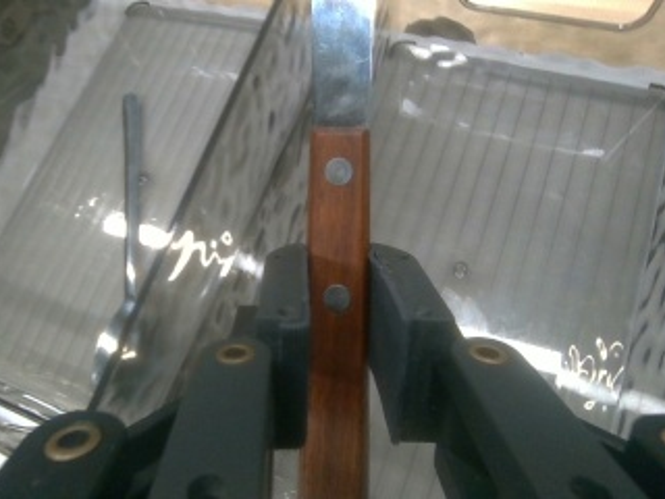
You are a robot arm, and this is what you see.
1. The spoon at (x=131, y=206) from point (x=645, y=156), distance in inches?
10.5
2. What depth would a depth sensor at the camera report for the spoon at (x=131, y=206) in inches?
9.8
3. Depth estimate for point (x=645, y=156), please. [inches]
9.2
4. I want to know how far point (x=90, y=292) is from the camera. [inches]
9.2
5. How far is it from point (x=574, y=173) over to point (x=264, y=173) in inches?
6.1
